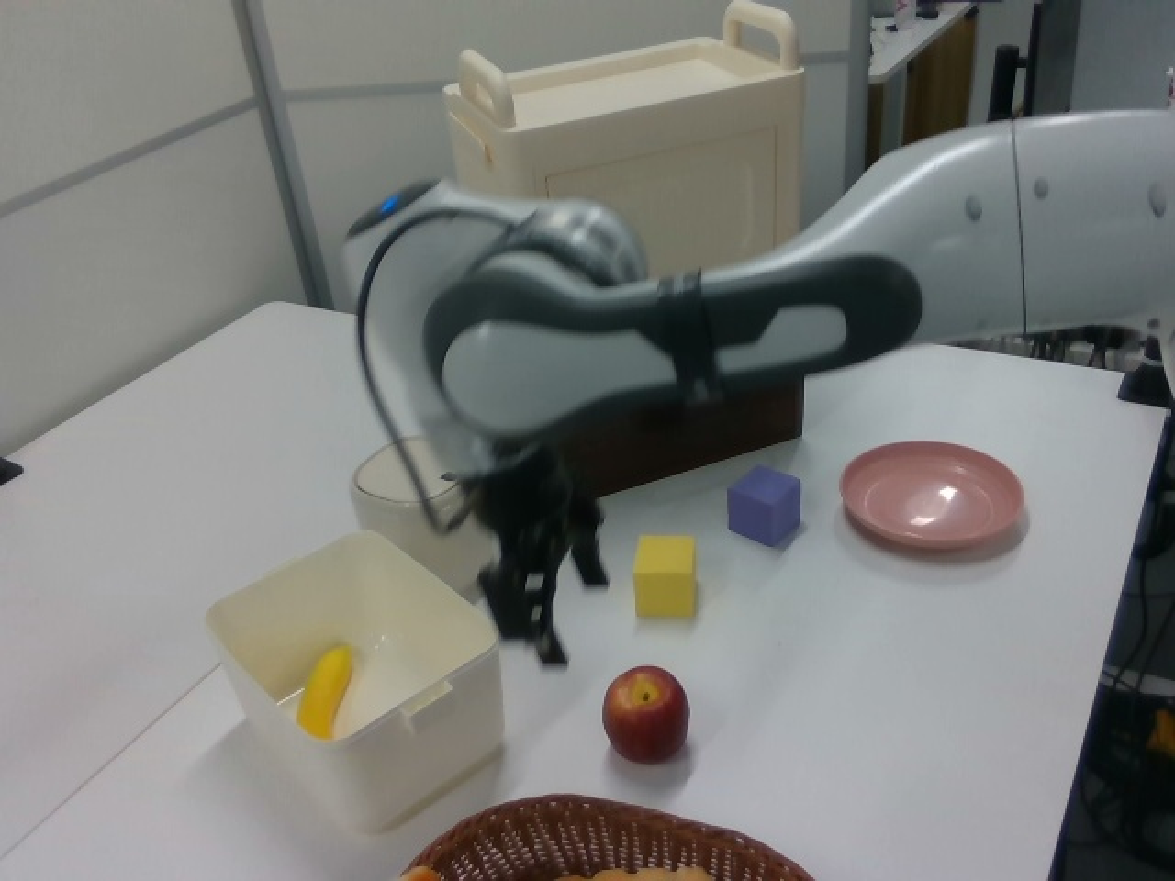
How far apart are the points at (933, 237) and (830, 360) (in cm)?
7.6
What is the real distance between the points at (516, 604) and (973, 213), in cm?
37.9
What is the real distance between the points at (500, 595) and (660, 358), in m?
0.25
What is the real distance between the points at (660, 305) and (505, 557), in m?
0.27
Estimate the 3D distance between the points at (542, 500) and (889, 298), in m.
0.29
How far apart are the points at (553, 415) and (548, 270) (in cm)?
7.6
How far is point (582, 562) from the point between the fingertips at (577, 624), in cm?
5.0
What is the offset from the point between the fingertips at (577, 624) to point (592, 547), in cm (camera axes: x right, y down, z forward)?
1.1, -5.6, 1.5
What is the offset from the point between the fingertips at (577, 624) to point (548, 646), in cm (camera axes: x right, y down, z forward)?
-2.0, 0.6, -5.6
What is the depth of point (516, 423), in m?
0.59
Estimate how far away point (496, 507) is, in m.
0.75
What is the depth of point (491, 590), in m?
0.75
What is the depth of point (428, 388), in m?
0.70
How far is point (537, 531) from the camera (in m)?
0.78
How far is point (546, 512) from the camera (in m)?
0.75
